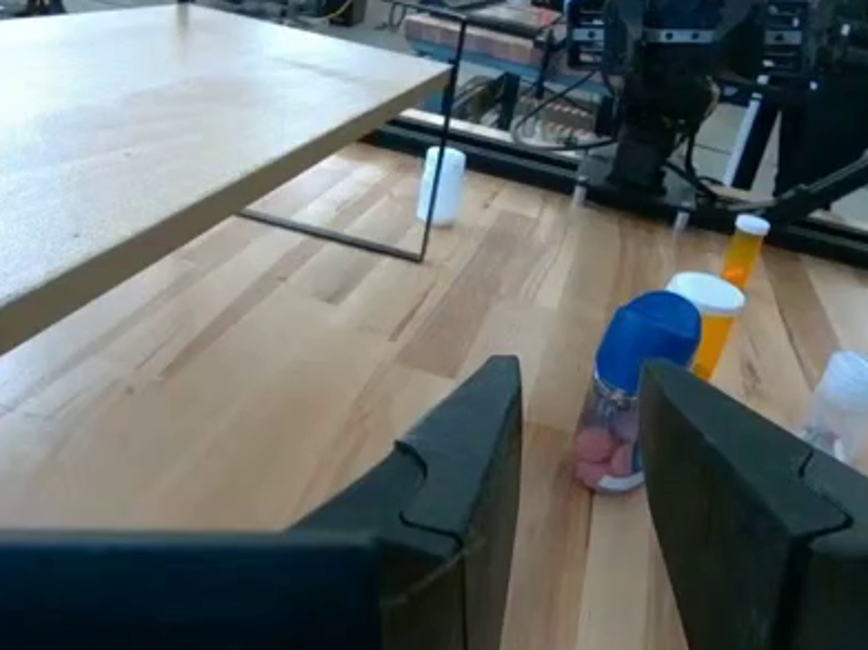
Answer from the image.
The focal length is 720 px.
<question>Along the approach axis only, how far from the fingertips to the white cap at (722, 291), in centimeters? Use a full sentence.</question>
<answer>The remaining forward travel before the fingers are even with the white cap at (722, 291) is 30.8 centimeters.</answer>
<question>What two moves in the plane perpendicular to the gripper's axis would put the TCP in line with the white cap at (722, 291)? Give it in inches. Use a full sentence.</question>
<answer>To center the white cap at (722, 291) on the tool axis, the gripper moves 4.2 inches right and 4.2 inches down.</answer>
